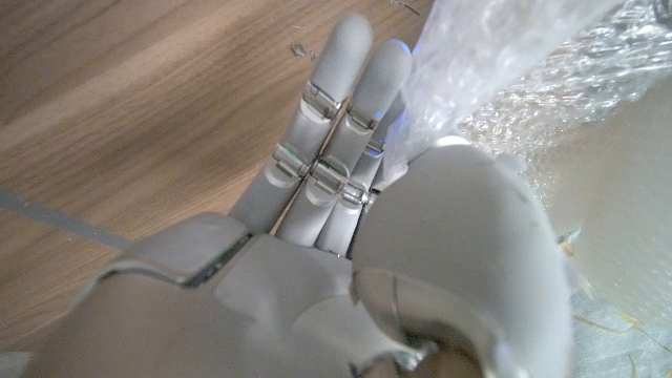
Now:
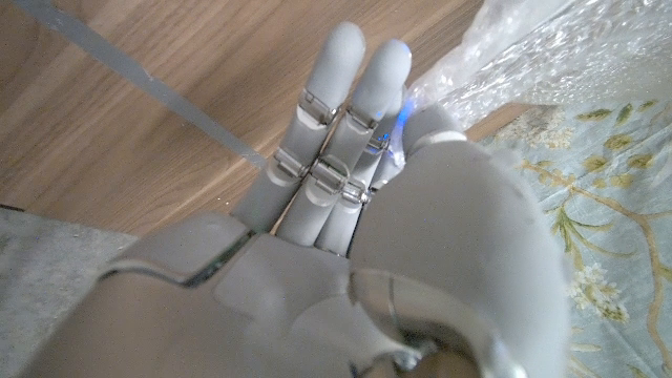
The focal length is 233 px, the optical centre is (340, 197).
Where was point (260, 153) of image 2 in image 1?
hidden
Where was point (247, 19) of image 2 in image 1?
[155, 152]
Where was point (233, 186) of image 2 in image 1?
hidden
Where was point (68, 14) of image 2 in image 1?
out of view
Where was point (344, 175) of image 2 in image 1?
moved
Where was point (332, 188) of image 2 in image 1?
moved
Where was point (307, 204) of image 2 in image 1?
moved
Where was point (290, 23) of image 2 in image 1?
[206, 154]
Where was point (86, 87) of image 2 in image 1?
out of view
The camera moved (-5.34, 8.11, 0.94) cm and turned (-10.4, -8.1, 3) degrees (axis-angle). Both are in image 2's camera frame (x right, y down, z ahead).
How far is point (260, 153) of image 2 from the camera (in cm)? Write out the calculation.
Match in image 1: hidden, so can't triangulate
Estimated depth ~ 33.2 cm
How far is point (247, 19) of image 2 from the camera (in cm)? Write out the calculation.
Match in image 1: (155, 152)
Lens distortion: small, but non-square pixels can throw off triangulation
Estimated depth ~ 21.2 cm
